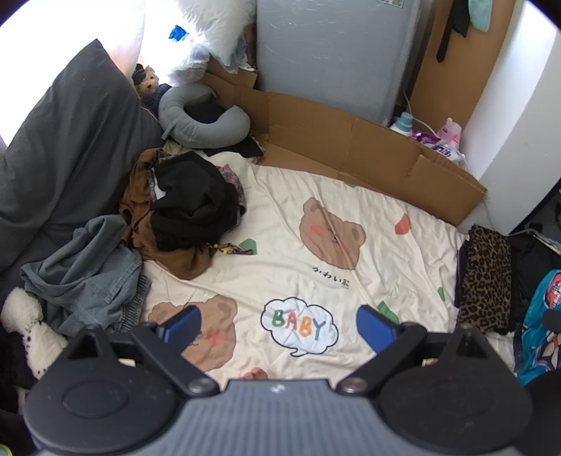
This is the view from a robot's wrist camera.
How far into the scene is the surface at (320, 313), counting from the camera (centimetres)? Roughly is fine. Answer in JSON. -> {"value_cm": 57}
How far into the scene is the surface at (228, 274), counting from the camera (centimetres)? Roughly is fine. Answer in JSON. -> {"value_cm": 61}
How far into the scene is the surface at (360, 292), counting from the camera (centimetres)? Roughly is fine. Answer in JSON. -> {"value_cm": 59}
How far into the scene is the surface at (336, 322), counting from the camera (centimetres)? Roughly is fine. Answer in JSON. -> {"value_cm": 56}
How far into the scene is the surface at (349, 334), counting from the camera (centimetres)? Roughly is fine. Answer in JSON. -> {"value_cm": 54}
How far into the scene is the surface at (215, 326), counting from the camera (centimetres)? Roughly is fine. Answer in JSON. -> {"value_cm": 54}
